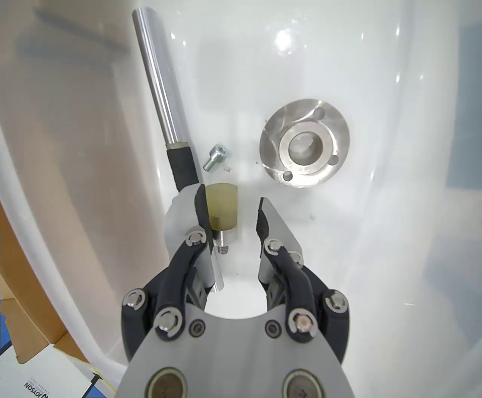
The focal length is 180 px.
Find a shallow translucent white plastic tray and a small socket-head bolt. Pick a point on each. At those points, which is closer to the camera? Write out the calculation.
Shallow translucent white plastic tray: pixel (395, 189), depth ≈ 11.6 cm
Small socket-head bolt: pixel (217, 156), depth ≈ 14.0 cm
Depths: 11.6 < 14.0
Answer: shallow translucent white plastic tray
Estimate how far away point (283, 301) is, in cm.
7.3
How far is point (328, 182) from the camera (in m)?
0.13
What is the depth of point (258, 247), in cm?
16.1
